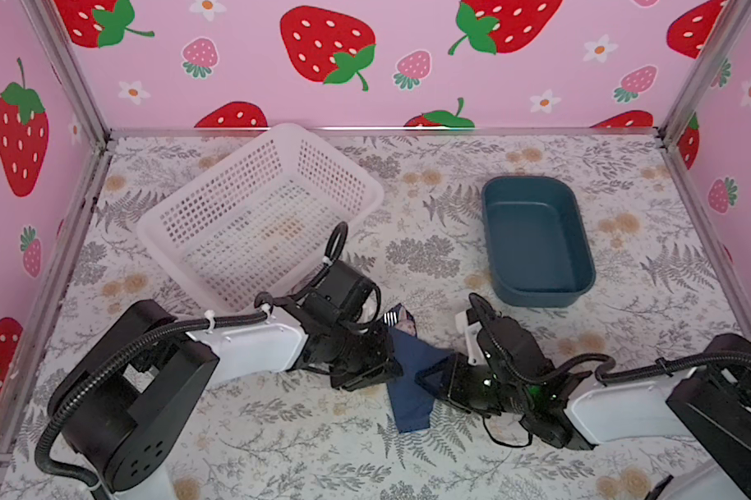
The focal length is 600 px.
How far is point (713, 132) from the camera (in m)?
1.189
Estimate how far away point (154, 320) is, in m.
0.510
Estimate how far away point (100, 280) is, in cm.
102.3
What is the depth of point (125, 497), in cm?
53.9
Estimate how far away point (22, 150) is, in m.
1.003
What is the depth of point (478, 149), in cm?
122.2
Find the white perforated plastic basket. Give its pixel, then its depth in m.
(251, 228), 1.079 m
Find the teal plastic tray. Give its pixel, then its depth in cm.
(534, 230), 108.4 cm
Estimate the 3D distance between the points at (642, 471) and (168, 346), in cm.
68.2
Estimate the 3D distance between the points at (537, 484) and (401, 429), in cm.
19.5
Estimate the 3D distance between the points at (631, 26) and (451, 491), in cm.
84.8
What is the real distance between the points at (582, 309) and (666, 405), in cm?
49.7
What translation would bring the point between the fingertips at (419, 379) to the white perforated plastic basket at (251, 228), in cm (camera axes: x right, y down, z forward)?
-28.2, -21.5, 17.9
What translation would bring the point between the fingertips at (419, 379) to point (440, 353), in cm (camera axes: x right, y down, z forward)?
3.4, -3.4, 2.2
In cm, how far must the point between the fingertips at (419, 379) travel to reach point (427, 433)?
7.8
